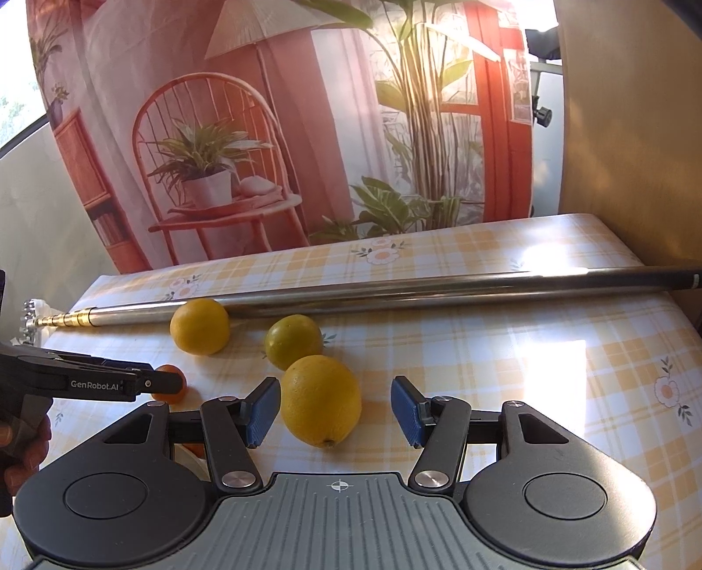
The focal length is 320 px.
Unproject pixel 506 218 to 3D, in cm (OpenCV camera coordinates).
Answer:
(35.3, -18.5, 59.9)

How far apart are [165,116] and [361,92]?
1.462 feet

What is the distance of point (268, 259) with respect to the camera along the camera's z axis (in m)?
0.439

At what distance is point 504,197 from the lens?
570 millimetres

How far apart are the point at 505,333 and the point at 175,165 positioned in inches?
30.39

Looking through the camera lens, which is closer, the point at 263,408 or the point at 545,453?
the point at 545,453

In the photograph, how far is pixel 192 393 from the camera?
0.914 ft

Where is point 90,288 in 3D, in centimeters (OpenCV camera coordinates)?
(-51.4, -4.1, 54.7)

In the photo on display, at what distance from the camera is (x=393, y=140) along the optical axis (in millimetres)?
567

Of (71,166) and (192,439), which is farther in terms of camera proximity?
(71,166)

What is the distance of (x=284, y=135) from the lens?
0.602 m

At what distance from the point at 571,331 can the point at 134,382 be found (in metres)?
0.351

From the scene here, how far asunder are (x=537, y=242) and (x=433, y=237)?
5.26 inches

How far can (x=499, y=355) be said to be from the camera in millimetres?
237

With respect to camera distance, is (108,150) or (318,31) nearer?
(318,31)

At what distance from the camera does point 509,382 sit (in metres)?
0.216

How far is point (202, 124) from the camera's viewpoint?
0.597 m

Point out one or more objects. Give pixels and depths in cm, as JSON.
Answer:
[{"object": "pole", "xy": [438, 291], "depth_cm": 28.0}, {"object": "green fruit", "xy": [293, 341], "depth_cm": 25.3}]
